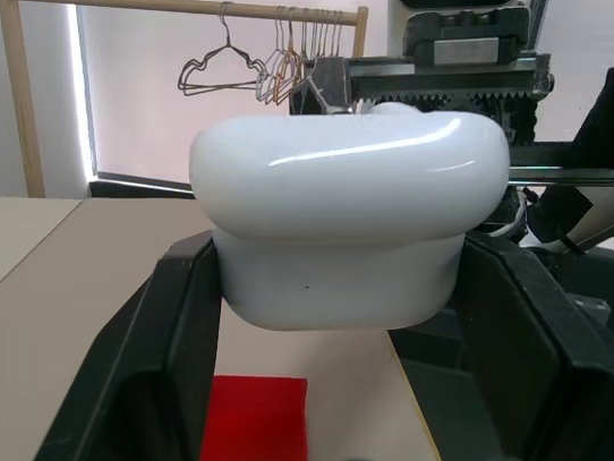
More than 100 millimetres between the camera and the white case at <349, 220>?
Nope.
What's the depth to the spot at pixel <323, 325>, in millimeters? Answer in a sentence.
The spot at pixel <323, 325> lies at roughly 96 millimetres from the camera.
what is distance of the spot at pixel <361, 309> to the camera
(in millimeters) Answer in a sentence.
Measured from the camera, the spot at pixel <361, 309> is 92 millimetres away.
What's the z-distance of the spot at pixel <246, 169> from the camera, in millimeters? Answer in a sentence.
The estimated depth of the spot at pixel <246, 169> from the camera is 73 millimetres.
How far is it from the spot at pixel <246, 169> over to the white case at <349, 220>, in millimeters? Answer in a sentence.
The distance separating the spot at pixel <246, 169> and the white case at <349, 220> is roughly 19 millimetres.
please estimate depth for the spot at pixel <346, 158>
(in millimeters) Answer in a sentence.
Along the camera's viewing axis, the spot at pixel <346, 158> is 73 millimetres out.
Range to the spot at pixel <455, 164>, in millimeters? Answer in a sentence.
Looking through the camera, the spot at pixel <455, 164> is about 73 millimetres away.
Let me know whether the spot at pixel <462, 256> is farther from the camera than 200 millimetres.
Nope.
